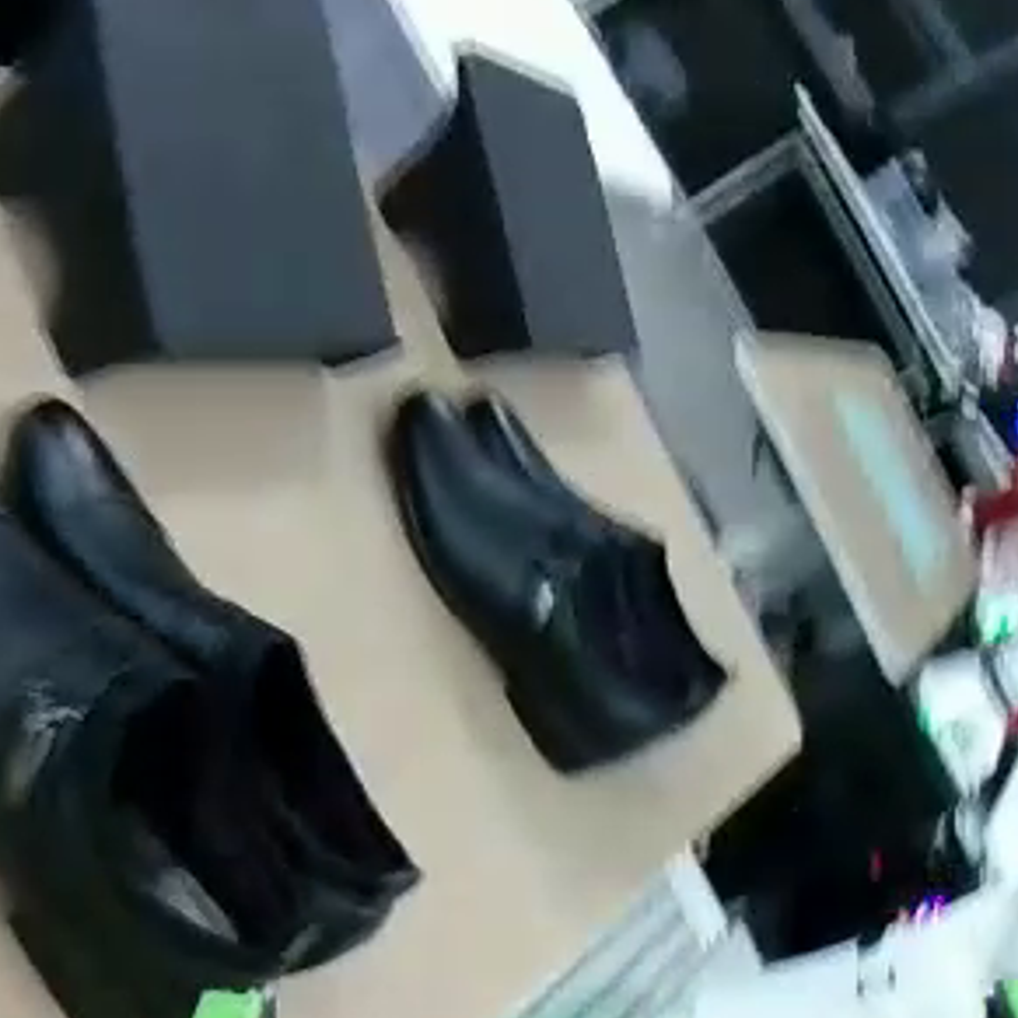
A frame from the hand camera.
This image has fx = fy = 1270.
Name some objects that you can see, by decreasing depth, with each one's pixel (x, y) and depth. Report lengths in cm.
black box: [509, 204], 90.2 cm
black leather shoe: [655, 641], 80.4 cm
black leather shoe: [536, 589], 76.0 cm
black leather shoe: [292, 767], 49.0 cm

